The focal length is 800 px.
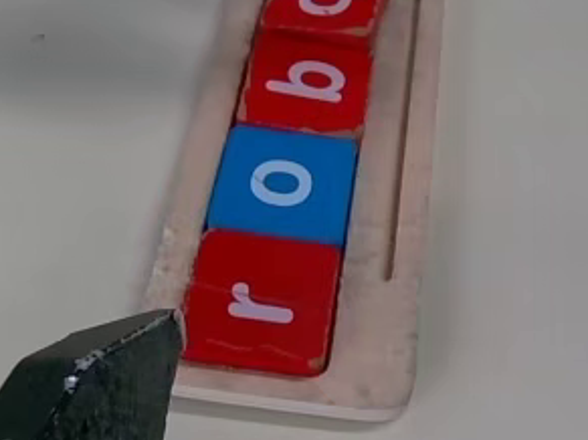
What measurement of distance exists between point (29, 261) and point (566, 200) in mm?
125

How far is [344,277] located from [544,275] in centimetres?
4.8

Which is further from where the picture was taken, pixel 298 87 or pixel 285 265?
pixel 298 87

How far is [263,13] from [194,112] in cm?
3.7

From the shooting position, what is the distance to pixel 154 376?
9.1cm

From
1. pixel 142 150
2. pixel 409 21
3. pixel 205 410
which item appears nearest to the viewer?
pixel 205 410

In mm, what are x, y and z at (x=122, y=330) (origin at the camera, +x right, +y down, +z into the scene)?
(-18, 12, 88)

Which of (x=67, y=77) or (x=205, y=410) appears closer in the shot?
(x=205, y=410)

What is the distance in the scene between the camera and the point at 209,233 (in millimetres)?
177

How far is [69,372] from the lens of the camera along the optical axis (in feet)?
0.24

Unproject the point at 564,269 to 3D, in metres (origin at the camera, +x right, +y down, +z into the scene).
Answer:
(0.064, 0.012, 0.182)

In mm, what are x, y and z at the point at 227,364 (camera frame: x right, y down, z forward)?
(-13, 29, 161)

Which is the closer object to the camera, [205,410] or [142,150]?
[205,410]

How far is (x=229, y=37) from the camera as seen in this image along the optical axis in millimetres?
212

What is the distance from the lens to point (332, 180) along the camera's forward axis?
0.19 metres

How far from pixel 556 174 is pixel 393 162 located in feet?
0.14

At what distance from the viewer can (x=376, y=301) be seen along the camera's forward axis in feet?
0.56

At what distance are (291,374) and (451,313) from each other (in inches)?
1.54

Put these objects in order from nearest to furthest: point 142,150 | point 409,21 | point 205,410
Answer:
1. point 205,410
2. point 142,150
3. point 409,21

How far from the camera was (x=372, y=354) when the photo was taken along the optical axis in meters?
0.17

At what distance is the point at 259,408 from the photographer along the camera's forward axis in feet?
0.52

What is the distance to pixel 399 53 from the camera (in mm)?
214

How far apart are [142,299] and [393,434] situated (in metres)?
0.06
